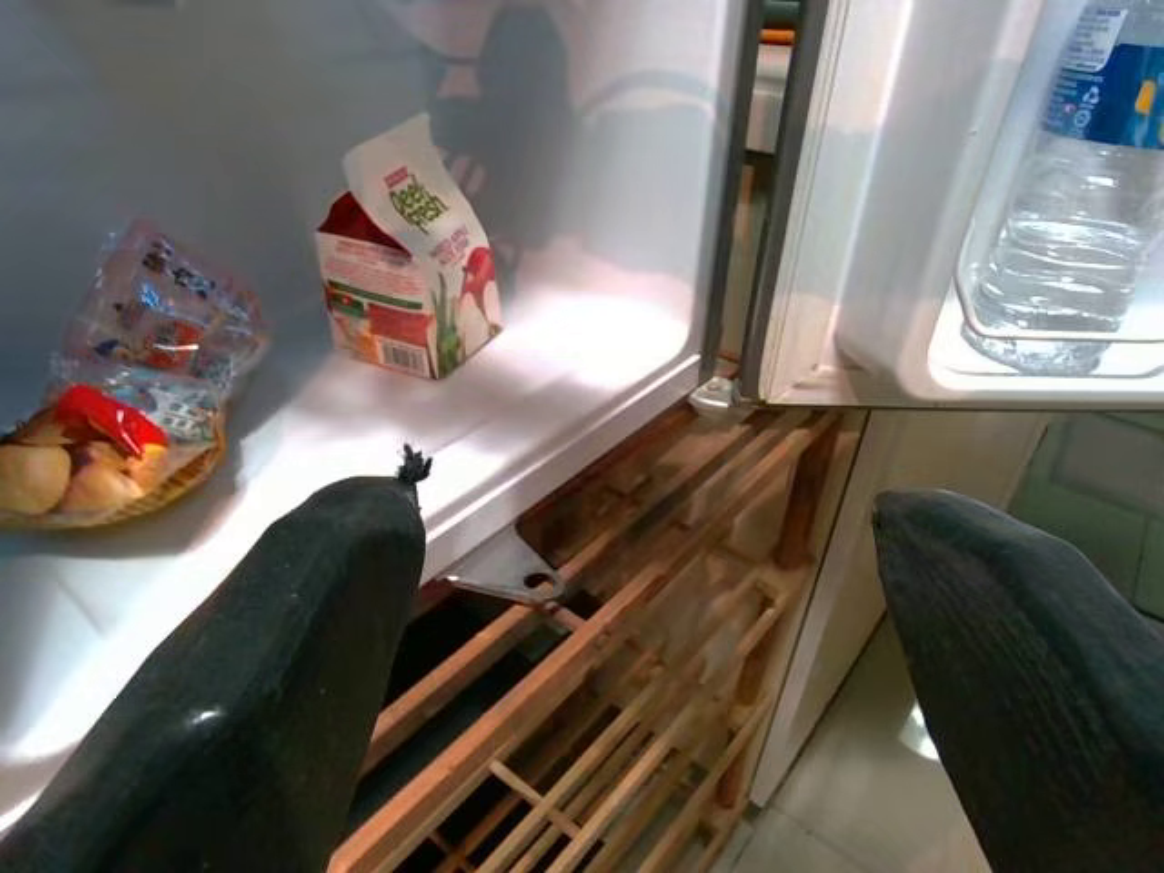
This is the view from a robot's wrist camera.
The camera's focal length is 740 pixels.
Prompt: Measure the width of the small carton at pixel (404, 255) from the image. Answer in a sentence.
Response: The small carton at pixel (404, 255) is roughly 87 millimeters across.

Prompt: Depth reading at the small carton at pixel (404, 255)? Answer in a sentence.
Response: The camera depth at the small carton at pixel (404, 255) is 334 millimeters.

